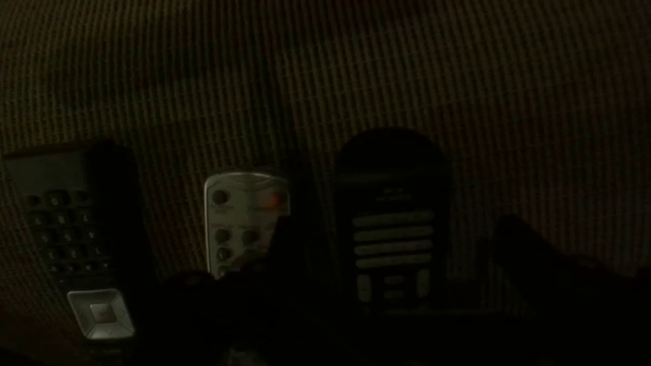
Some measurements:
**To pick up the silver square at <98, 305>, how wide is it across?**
About 3.2 cm, judging by the image.

